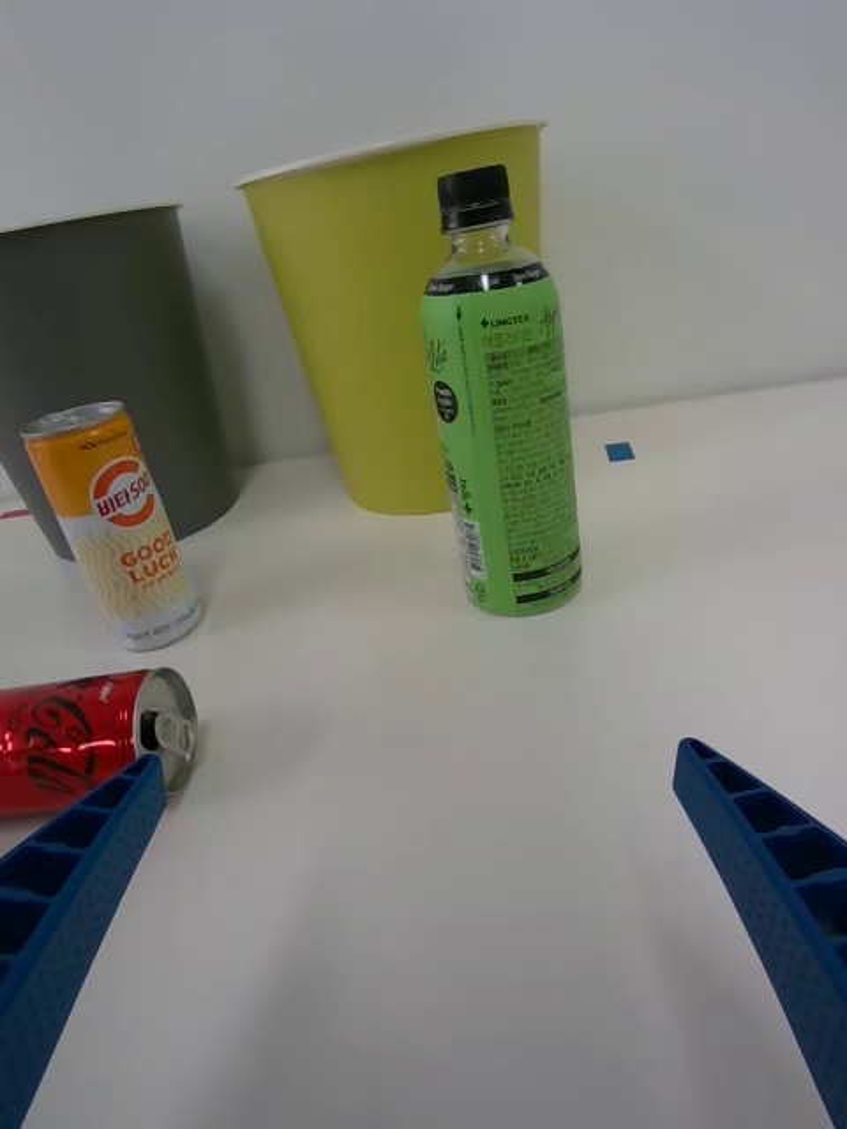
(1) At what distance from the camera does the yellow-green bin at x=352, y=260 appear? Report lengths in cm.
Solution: ~40.9 cm
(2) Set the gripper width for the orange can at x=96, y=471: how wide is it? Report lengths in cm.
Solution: ~5.2 cm
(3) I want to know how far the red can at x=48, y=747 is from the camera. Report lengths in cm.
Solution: ~26.6 cm
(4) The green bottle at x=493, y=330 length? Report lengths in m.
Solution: ~0.204 m
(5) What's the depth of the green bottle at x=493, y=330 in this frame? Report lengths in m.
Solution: ~0.289 m
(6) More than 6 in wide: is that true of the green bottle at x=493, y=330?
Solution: Nope
